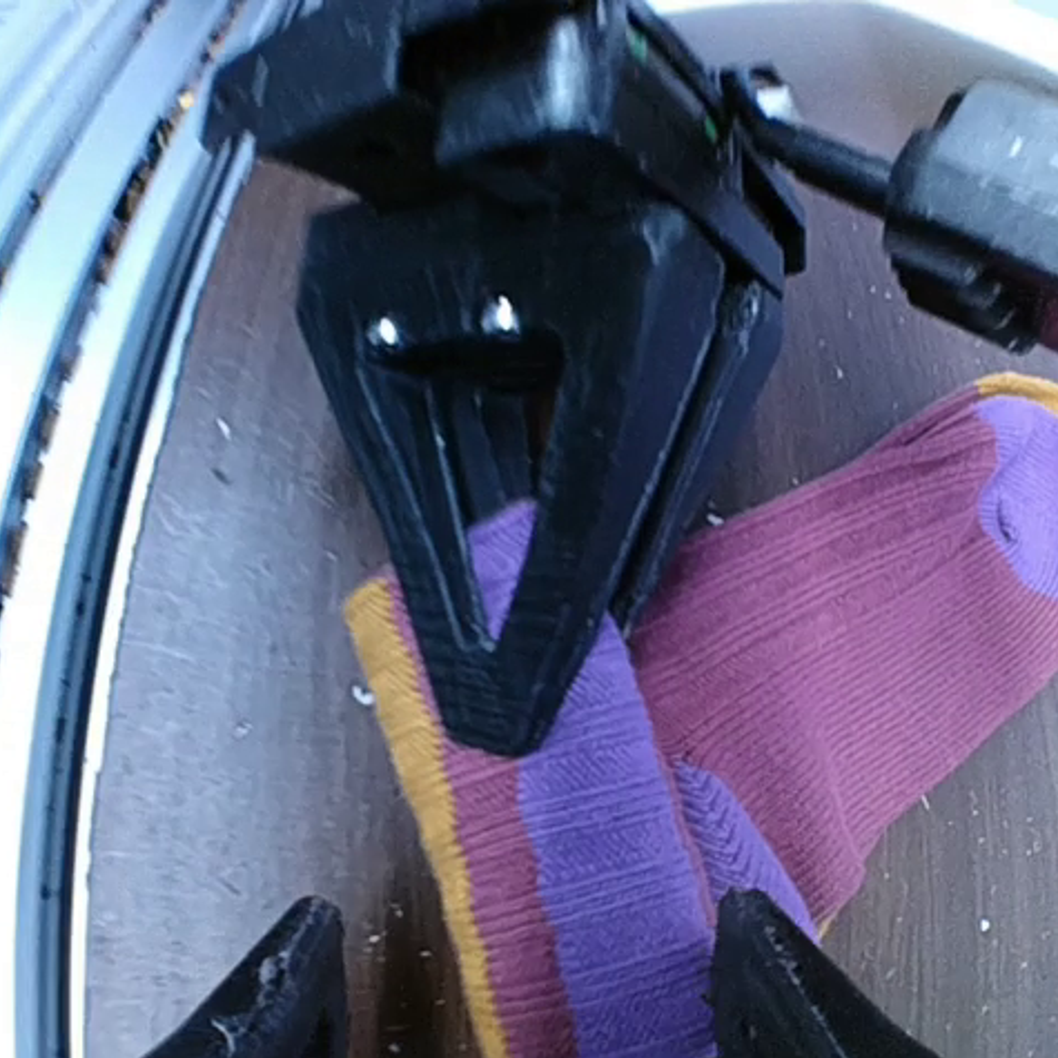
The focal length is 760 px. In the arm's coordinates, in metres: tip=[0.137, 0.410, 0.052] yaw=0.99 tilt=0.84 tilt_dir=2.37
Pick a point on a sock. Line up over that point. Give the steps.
Sock: at (838, 640)
Going straight down, the gripper lands at: (524, 932)
Error right in the image ≈ 0.073 m
Error up in the image ≈ 0.051 m
Image right, in the arm's axes = (cos(yaw), sin(yaw)) = (cos(0.99), sin(0.99)) = (0.549, 0.836)
Image up, in the arm's axes = (-sin(yaw), cos(yaw)) = (-0.836, 0.549)
Move = error right · image right + error up · image up = 0.073 · (0.549, 0.836) + 0.051 · (-0.836, 0.549) = (-0.003, 0.089) m
Goal = tip + move = (0.137, 0.410) + (-0.003, 0.089) = (0.134, 0.499) m
Length of the move = √((-0.003)² + 0.089²) = 0.089 m
Lined up before the move (within 0.02 m)? 0.089 ≥ 0.02, so no
